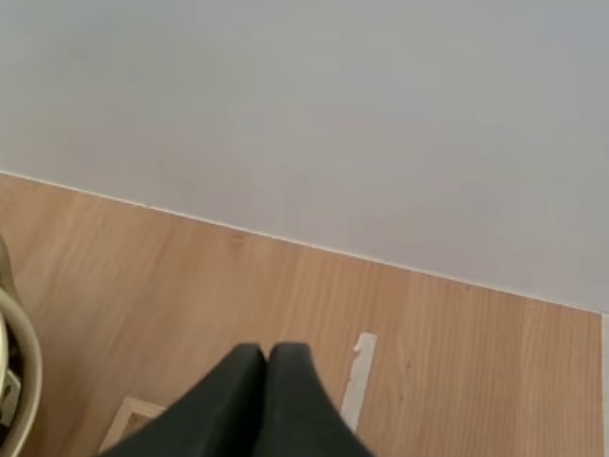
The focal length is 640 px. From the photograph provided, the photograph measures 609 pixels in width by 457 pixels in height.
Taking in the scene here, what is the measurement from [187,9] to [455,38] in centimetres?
14.1

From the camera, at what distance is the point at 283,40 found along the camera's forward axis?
332mm

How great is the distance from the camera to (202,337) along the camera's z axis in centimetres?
43.6

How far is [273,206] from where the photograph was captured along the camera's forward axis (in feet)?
1.488

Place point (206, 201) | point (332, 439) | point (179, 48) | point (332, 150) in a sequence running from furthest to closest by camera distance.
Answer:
point (206, 201) > point (332, 150) > point (179, 48) > point (332, 439)

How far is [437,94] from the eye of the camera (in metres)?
0.332

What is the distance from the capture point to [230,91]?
0.374 metres

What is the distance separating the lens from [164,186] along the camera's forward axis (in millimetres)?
472

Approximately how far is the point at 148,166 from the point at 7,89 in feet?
0.343

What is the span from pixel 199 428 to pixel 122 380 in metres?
0.359

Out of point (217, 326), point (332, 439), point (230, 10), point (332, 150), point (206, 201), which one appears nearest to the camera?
point (332, 439)

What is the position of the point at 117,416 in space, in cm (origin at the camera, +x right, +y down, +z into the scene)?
(-10.8, 10.8, 37.9)

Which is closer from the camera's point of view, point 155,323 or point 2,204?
point 155,323

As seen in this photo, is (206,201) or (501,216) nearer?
(501,216)

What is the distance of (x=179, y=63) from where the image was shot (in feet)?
1.206

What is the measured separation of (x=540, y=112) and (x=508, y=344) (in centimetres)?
17.8

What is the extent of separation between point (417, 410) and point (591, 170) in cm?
18.3

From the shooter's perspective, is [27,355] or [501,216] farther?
[501,216]

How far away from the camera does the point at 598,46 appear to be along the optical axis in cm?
28.3

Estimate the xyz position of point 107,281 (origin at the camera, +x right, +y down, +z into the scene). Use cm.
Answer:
(-13.9, 3.7, 46.2)

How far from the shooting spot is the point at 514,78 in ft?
1.015

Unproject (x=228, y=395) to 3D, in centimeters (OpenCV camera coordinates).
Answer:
(-1.1, 2.4, 9.3)
